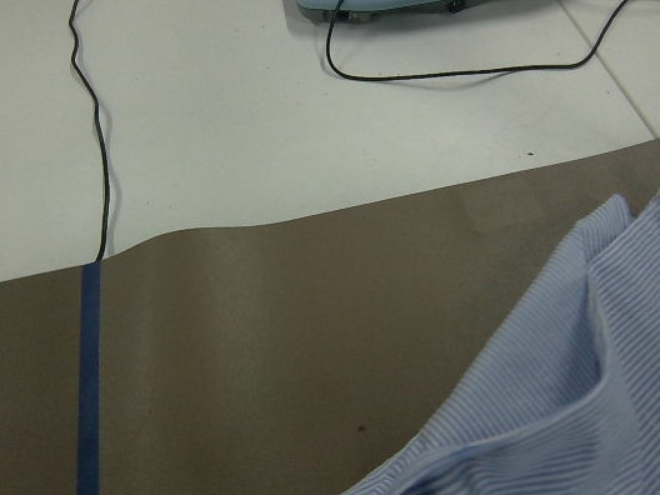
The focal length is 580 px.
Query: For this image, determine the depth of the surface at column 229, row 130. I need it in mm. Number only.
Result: 502
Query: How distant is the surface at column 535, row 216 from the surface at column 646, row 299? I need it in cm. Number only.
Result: 6.7
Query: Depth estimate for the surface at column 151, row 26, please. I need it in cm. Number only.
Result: 58.8
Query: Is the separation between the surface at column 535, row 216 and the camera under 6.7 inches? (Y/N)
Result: N
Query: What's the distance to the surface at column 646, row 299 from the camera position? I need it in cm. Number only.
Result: 26.4
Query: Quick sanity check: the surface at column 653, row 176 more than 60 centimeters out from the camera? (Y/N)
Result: N
